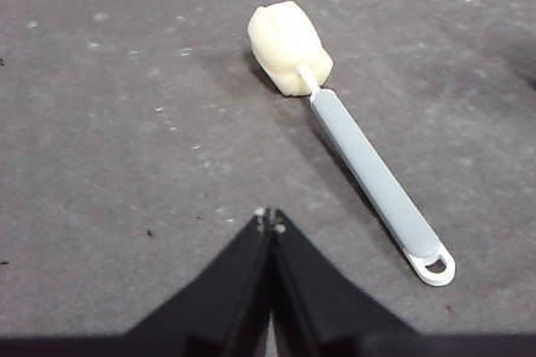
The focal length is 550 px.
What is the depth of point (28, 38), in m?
0.520
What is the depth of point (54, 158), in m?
0.361
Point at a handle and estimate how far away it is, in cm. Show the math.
Pixel: (411, 231)
Endpoints: (367, 196), (395, 177)
Span in the image = √((395 - 367)² + (196 - 177)²) = 34 px
Real span ≈ 1.9 cm
Distance = focal length × real span / span in the image = 550 × 1.9 / 34 = 30.7 cm
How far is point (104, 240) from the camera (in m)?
0.299
